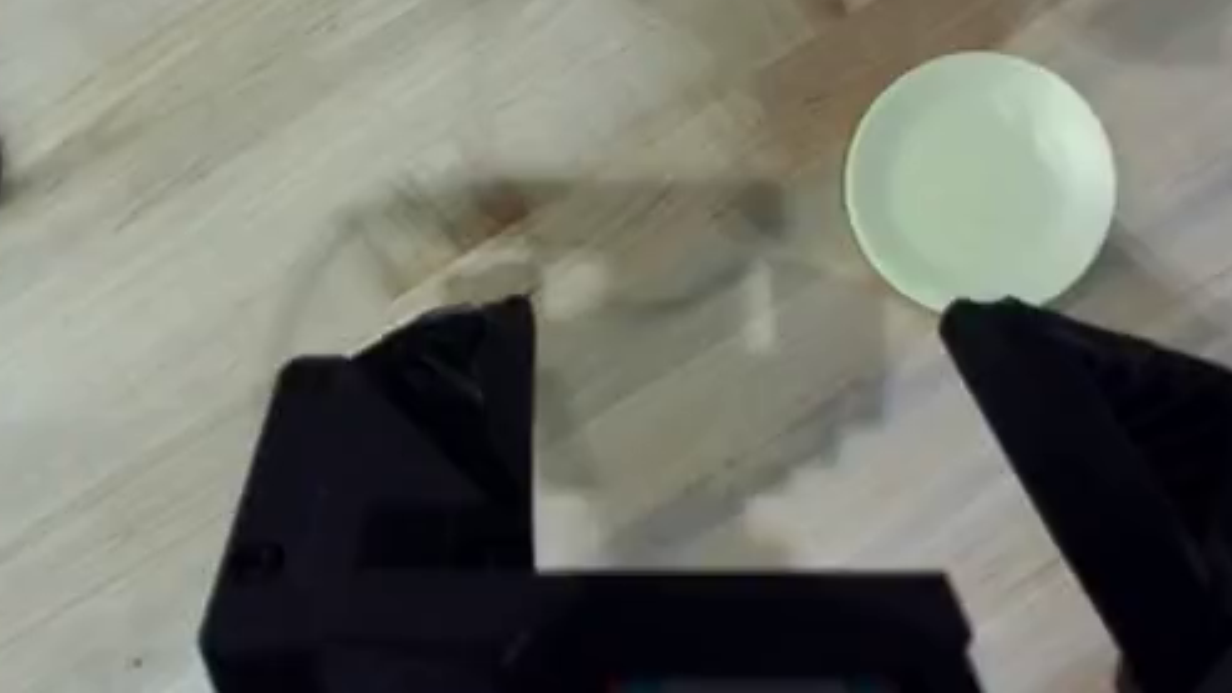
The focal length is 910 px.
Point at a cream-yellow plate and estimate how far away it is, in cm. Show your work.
Location: (981, 173)
Endpoints: (845, 189), (1114, 170)
Apparent size = sqrt((1114 - 845)**2 + (189 - 170)**2) = 270 px
Physical size ~ 11.4 cm
Depth = focal length * physical size / apparent size = 910 * 11.4 / 270 = 38.4 cm
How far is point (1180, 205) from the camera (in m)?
0.396
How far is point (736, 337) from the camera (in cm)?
39.7
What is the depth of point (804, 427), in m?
0.395
